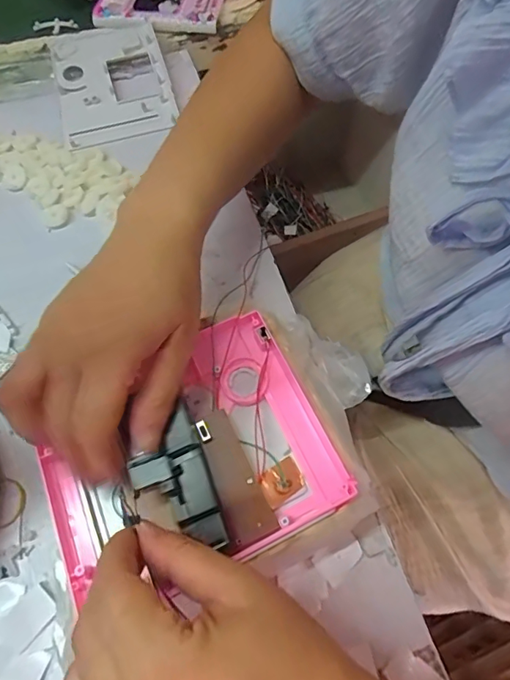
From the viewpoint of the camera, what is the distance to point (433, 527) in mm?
375

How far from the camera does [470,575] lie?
14.97 inches

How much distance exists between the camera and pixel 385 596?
0.304 metres

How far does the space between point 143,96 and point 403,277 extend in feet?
1.103

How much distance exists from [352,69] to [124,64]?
0.302 m

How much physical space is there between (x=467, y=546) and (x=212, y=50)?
55.1 centimetres

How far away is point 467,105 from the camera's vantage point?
0.239m

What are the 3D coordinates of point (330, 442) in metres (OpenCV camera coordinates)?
(0.048, 0.063, 0.313)

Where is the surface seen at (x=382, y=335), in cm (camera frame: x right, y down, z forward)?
(11.6, -0.7, 43.6)

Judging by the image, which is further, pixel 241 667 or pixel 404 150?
pixel 404 150

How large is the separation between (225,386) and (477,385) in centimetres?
15.6

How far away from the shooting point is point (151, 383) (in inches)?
9.61

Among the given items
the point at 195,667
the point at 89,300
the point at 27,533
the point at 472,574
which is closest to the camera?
the point at 195,667

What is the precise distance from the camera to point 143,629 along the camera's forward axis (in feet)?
0.583

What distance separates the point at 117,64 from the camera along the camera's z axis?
480 millimetres

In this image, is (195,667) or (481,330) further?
(481,330)

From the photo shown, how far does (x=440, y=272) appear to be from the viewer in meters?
0.286

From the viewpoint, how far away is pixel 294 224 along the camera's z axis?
83.9cm

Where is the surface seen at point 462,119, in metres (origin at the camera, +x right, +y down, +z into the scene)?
(0.111, -0.119, 0.242)

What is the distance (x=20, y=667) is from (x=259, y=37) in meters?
0.429

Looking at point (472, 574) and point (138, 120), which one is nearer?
point (472, 574)

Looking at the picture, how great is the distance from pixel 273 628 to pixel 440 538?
0.226m

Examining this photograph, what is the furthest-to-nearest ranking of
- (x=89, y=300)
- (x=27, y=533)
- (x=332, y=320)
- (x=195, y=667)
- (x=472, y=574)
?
1. (x=332, y=320)
2. (x=472, y=574)
3. (x=27, y=533)
4. (x=89, y=300)
5. (x=195, y=667)
